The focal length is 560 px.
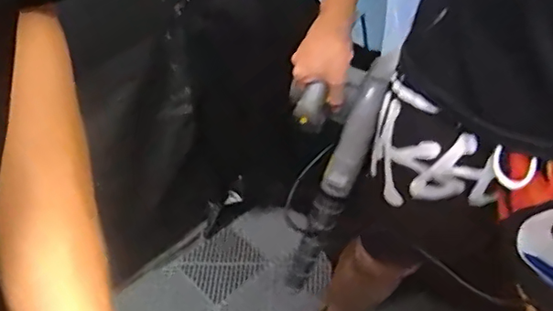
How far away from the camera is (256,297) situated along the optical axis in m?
1.441

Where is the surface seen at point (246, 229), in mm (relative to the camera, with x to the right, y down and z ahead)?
(-86, 213, 1607)

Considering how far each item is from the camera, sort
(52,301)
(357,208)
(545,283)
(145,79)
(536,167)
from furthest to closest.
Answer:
(145,79) → (357,208) → (545,283) → (536,167) → (52,301)

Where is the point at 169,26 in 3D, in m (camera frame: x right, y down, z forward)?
(-0.234, -0.282, 1.217)

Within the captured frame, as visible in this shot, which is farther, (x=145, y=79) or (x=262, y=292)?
(x=262, y=292)

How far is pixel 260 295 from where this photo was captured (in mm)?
1443

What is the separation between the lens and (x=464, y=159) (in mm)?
649

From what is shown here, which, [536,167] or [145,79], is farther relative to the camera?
[145,79]

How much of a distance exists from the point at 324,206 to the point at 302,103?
6.72 inches

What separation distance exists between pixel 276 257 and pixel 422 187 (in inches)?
35.08

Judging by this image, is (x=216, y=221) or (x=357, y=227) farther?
(x=216, y=221)

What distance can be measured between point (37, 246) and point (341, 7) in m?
0.540

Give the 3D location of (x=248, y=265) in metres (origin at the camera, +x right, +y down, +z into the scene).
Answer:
(-0.077, 0.305, 1.533)

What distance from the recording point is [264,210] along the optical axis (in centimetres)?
158.9

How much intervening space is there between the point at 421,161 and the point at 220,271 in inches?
37.74

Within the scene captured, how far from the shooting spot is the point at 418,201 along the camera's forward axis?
743 millimetres

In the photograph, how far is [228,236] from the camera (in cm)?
161.3

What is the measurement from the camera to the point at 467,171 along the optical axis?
2.155 ft

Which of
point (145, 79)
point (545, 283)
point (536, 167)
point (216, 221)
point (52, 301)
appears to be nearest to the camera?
point (52, 301)

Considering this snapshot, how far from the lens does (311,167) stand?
2.954 feet

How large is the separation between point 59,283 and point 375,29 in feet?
2.541

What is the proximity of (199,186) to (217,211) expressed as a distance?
0.095 metres

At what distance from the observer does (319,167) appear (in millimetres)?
882
